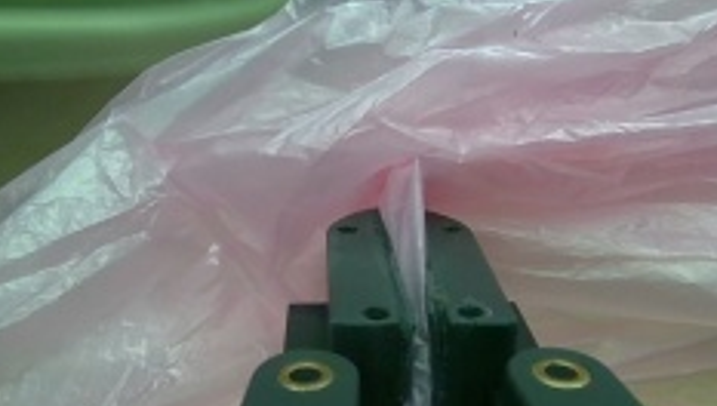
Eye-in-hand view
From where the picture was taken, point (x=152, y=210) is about 0.124 m away.
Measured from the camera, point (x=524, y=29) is 0.128 m away.
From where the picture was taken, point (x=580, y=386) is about 0.069 m away.
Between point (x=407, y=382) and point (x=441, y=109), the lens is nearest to point (x=407, y=382).
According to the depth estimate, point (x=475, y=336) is 0.077 m from the camera.
